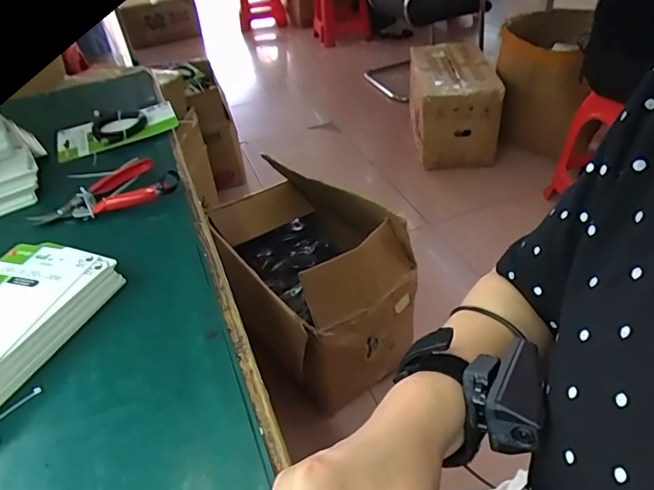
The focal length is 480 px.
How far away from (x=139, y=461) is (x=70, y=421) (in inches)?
2.79

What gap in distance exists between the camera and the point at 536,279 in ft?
1.125

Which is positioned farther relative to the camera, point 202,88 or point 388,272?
point 202,88

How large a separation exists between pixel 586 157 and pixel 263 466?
1.942 metres

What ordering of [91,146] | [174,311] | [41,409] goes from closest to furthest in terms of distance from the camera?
[41,409]
[174,311]
[91,146]

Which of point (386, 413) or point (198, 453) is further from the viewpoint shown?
point (198, 453)

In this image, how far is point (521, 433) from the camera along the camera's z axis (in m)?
0.248

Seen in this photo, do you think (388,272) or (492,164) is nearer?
(388,272)

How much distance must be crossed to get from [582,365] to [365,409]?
1.033 meters

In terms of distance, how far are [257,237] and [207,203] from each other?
363 mm

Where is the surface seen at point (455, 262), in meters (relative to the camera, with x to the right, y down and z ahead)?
(0.483, 0.064, 1.801)

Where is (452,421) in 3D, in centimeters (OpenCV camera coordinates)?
(6.8, 9.6, 26.0)

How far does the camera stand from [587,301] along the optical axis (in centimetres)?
25.7

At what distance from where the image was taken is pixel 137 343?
1.349 ft

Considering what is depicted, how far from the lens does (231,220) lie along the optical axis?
52.08 inches

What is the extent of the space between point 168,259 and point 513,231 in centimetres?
161.9

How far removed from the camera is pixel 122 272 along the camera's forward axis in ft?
1.574

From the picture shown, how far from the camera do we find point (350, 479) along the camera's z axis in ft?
0.686

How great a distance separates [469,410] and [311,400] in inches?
36.33

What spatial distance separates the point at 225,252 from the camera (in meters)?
1.189

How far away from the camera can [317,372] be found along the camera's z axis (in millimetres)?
1137

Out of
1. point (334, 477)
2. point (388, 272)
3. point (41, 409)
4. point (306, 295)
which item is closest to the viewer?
point (334, 477)

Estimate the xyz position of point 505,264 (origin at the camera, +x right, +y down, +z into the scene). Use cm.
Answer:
(14.1, 1.6, 38.0)
